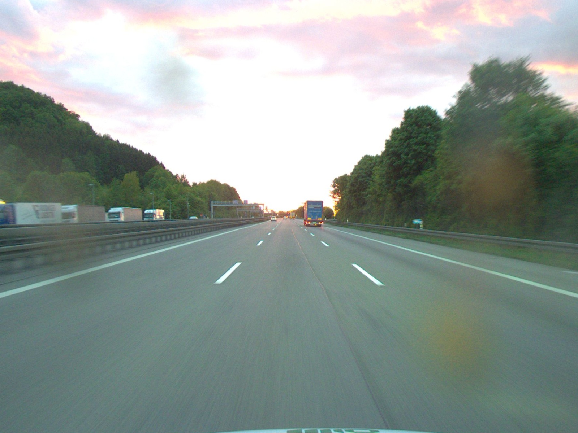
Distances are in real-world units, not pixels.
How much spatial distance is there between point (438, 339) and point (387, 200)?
72.7 m

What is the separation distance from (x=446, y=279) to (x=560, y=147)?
20266 mm

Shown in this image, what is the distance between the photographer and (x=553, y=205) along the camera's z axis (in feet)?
97.3

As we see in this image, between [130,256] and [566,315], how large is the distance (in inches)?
620

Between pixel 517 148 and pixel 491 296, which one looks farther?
pixel 517 148

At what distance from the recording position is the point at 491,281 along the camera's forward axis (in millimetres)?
14508

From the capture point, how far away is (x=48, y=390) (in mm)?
5185

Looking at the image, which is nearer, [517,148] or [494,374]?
[494,374]

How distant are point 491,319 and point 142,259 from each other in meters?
13.9

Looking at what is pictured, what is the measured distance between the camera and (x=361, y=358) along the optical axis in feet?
21.1

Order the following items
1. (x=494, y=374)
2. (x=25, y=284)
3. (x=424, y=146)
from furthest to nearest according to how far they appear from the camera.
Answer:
(x=424, y=146) > (x=25, y=284) > (x=494, y=374)

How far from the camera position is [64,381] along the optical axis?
547cm

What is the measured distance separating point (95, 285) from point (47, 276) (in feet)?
7.91

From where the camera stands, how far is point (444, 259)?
2163cm

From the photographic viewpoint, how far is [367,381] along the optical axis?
5560 mm

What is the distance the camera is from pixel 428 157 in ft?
198

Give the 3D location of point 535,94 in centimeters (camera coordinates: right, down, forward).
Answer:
(1740, -818, 4065)

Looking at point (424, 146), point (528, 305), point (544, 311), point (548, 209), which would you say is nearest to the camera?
point (544, 311)

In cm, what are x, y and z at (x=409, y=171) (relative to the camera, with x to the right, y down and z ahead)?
(1267, -447, 6127)

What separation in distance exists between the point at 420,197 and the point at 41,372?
182 ft

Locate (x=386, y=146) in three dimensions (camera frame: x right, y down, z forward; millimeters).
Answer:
(10715, -7322, 63966)

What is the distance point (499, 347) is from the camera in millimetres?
7127

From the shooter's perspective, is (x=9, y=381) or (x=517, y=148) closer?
(x=9, y=381)
